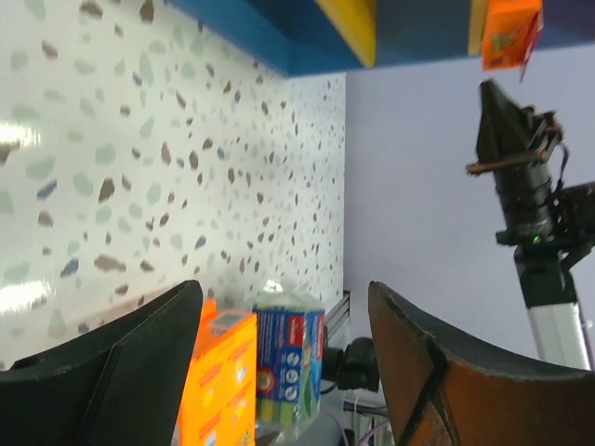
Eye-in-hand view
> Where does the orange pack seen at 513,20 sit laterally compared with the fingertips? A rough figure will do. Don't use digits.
Right by twenty centimetres.
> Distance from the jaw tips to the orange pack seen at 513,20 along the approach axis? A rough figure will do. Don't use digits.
Twenty-eight centimetres.
